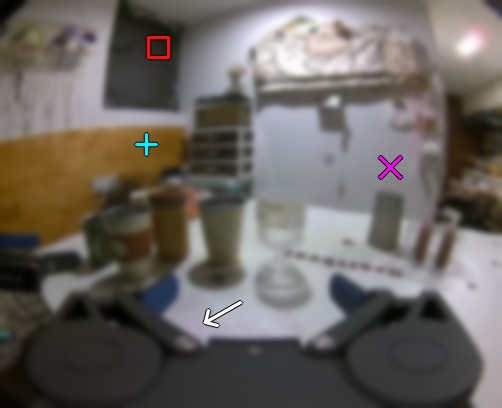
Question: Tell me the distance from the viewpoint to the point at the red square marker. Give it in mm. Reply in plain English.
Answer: The camera is 1237 millimeters from the point at the red square marker.

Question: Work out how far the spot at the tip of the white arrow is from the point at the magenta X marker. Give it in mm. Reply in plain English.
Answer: The distance is about 1208 millimeters.

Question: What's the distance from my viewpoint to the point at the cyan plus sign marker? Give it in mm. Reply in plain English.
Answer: About 1294 millimeters from the camera.

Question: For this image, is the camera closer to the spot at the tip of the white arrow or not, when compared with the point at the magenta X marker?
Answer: Yes.

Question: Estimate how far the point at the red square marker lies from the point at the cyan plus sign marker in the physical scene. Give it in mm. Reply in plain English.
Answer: It comes to 774 millimeters.

